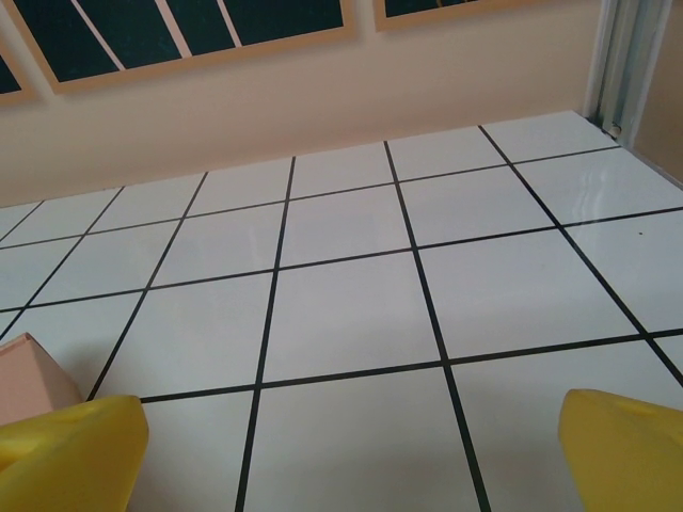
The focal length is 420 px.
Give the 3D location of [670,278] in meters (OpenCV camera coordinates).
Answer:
(0.186, 0.010, 0.235)

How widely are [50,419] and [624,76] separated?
52.3 cm

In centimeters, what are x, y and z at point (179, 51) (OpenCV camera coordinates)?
(-16.6, -21.4, 42.9)

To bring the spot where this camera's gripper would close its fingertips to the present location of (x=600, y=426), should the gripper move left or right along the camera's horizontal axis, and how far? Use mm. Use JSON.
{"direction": "right", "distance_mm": 47}

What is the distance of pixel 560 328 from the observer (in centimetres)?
22.2

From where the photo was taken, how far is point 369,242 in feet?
1.023

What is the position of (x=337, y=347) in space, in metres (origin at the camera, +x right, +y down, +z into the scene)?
(-0.002, 0.049, 0.238)

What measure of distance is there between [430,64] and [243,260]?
0.287 meters

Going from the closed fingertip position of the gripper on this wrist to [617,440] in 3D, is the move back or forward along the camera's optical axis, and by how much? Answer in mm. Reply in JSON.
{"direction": "back", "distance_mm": 19}

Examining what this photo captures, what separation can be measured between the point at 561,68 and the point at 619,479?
472mm

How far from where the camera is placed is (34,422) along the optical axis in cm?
7.7

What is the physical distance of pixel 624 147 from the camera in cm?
35.8

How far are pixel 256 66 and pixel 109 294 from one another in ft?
0.893

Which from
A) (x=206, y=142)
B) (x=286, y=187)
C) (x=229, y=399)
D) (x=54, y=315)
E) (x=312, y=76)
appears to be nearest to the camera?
(x=229, y=399)

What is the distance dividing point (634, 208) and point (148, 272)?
36.1 cm

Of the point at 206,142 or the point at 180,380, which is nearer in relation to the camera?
the point at 180,380

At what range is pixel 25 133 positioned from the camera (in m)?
0.476

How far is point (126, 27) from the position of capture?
1.363 ft

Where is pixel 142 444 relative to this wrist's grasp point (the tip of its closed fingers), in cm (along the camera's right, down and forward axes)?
(-4.7, 0.7, 0.1)

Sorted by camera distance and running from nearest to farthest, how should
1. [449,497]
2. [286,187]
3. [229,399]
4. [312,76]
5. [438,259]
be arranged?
[449,497] → [229,399] → [438,259] → [286,187] → [312,76]

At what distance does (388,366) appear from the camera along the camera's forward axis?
222 millimetres

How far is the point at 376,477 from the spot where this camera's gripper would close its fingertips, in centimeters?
10.3

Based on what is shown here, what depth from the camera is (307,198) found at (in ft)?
1.246

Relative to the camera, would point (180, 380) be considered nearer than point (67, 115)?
Yes

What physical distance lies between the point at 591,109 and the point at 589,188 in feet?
0.607

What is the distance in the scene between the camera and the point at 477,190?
34.4cm

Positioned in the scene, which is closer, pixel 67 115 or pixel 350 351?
pixel 350 351
